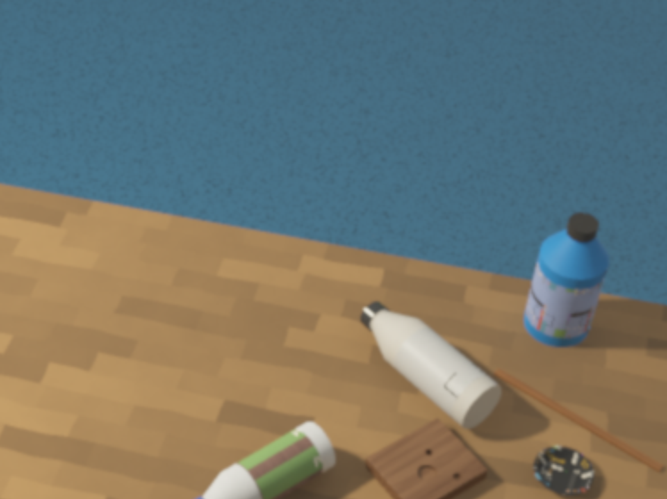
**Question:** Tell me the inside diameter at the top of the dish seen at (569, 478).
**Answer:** 5 cm

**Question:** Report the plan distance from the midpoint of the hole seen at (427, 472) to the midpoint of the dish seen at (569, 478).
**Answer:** 13 cm

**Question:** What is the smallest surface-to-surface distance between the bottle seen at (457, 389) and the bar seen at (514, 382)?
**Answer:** 4 cm

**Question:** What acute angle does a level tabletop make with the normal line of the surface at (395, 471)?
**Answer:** 89°

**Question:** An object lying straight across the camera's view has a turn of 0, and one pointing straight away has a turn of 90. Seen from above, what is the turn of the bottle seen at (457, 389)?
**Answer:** 49°

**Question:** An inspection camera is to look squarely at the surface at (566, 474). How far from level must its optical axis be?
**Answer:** 90°

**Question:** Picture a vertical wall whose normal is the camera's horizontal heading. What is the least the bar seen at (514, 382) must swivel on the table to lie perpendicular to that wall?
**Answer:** 54°

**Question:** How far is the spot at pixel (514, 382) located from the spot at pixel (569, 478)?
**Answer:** 12 cm

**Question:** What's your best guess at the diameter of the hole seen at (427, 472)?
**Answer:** 2 cm

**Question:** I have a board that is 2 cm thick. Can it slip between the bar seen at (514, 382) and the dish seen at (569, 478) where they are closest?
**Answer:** Yep

